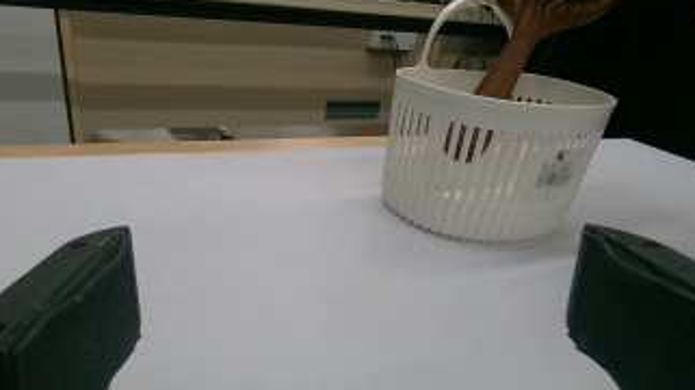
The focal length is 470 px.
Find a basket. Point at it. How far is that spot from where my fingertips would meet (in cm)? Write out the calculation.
Where the fingertips would meet: at (341, 248), depth ≈ 11.4 cm
Basket: at (488, 159), depth ≈ 29.9 cm
Ahead = object depth − fingertip depth = 29.9 − 11.4 = 18.5 cm
Right of the fingertips ≈ 10.9 cm
Down from the fingertips ≈ -4.4 cm
Distance = √(ahead² + right² + down²) = √(18.5² + 10.9² + (-4.4)²) = 21.9 cm
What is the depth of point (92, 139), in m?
1.390
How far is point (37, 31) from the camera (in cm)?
118.9
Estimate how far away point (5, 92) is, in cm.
121.2
